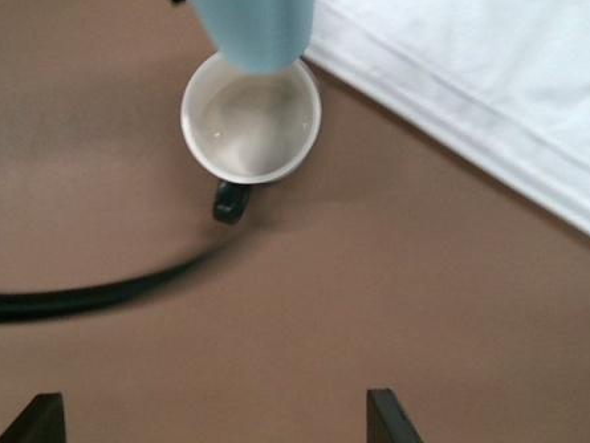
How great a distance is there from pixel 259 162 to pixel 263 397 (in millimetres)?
197

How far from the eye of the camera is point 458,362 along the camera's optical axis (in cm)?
42.4

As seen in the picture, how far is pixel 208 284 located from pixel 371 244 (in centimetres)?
14.1

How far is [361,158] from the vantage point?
0.437 meters

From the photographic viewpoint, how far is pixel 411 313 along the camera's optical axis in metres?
0.428

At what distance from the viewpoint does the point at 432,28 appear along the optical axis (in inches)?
17.48

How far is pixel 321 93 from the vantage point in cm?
44.2

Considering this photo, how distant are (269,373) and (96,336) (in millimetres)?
154

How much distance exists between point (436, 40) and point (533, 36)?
78mm

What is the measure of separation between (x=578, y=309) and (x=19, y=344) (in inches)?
18.54

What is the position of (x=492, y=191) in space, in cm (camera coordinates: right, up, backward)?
(16.1, 2.5, -43.3)

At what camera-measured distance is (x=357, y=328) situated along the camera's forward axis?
1.404ft

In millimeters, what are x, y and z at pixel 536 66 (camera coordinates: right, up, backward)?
(199, 128, -438)

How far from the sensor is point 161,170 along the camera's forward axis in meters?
0.447

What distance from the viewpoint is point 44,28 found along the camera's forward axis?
1.529ft

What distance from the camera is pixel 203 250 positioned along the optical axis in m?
0.437

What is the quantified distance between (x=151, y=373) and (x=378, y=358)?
0.191 meters

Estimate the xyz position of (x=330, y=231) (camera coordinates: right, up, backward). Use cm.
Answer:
(2.9, -0.8, -43.3)
